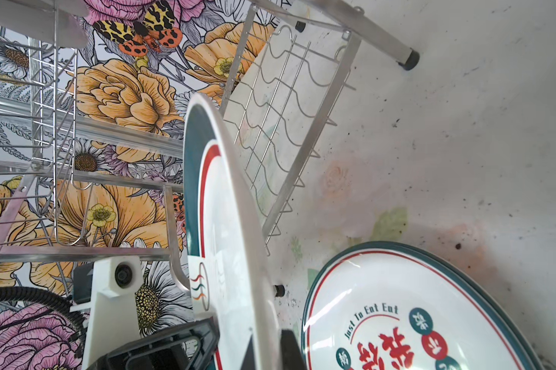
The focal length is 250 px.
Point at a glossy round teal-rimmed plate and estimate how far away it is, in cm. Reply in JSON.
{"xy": [409, 339], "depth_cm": 20.2}
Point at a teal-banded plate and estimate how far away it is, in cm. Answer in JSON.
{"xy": [230, 287], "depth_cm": 15.9}
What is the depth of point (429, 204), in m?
0.215
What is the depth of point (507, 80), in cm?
18.1
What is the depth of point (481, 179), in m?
0.187
